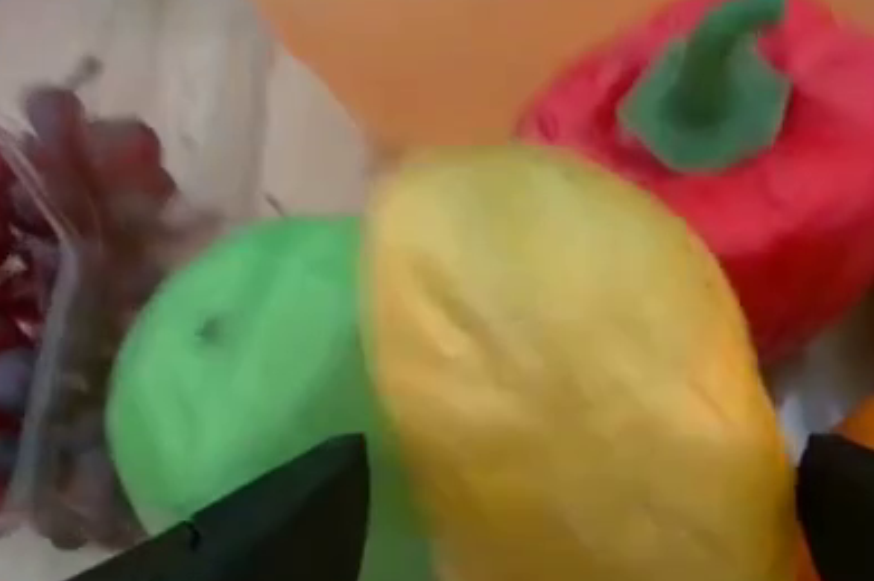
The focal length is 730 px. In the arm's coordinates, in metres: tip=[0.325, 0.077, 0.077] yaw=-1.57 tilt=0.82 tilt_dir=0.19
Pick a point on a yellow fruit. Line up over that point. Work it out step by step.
Yellow fruit: pixel (573, 423)
Where the gripper would land: (582, 459)
Gap right in the image ≈ 0.001 m
Gap up in the image ≈ -0.001 m
Image right, in the arm's axes = (cos(yaw), sin(yaw)) = (cos(-1.57), sin(-1.57)) = (0.001, -1.000)
Image up, in the arm's axes = (-sin(yaw), cos(yaw)) = (1.000, 0.001)
Move = gap right · image right + gap up · image up = 0.001 · (0.001, -1.000) + (-0.001) · (1.000, 0.001) = (-0.001, -0.001) m
New position = tip + move = (0.325, 0.077) + (-0.001, -0.001) = (0.324, 0.076) m
Distance to move = √((-0.001)² + (-0.001)²) = 0.001 m
Lined up before the move (within 0.02 m)? 0.001 < 0.02, so yes
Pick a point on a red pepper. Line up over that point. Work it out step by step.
Red pepper: pixel (754, 121)
Where the gripper would land: (582, 459)
Gap right in the image ≈ 0.034 m
Gap up in the image ≈ 0.065 m
Image right, in the arm's axes = (cos(yaw), sin(yaw)) = (cos(-1.57), sin(-1.57)) = (0.001, -1.000)
Image up, in the arm's axes = (-sin(yaw), cos(yaw)) = (1.000, 0.001)
Move = gap right · image right + gap up · image up = 0.034 · (0.001, -1.000) + 0.065 · (1.000, 0.001) = (0.065, -0.034) m
New position = tip + move = (0.325, 0.077) + (0.065, -0.034) = (0.390, 0.043) m
Distance to move = √(0.065² + (-0.034)²) = 0.073 m
Lined up before the move (within 0.02 m)? 0.073 ≥ 0.02, so no
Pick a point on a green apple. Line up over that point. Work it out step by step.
Green apple: pixel (240, 398)
Where the gripper would land: (582, 459)
Gap right in the image ≈ -0.051 m
Gap up in the image ≈ 0.009 m
Image right, in the arm's axes = (cos(yaw), sin(yaw)) = (cos(-1.57), sin(-1.57)) = (0.001, -1.000)
Image up, in the arm's axes = (-sin(yaw), cos(yaw)) = (1.000, 0.001)
Move = gap right · image right + gap up · image up = -0.051 · (0.001, -1.000) + 0.009 · (1.000, 0.001) = (0.009, 0.051) m
New position = tip + move = (0.325, 0.077) + (0.009, 0.051) = (0.334, 0.128) m
Distance to move = √(0.009² + 0.051²) = 0.052 m
Lined up before the move (within 0.02 m)? 0.052 ≥ 0.02, so no
